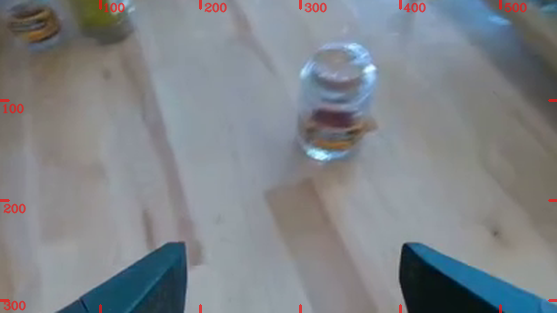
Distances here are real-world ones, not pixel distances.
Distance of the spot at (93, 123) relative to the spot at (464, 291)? 280 millimeters
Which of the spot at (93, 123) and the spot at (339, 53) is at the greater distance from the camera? The spot at (93, 123)
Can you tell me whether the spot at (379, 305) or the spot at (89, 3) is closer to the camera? The spot at (379, 305)
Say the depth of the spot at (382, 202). 264 millimeters
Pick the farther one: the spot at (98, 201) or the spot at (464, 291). The spot at (98, 201)
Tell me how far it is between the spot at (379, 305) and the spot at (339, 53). 135 millimeters
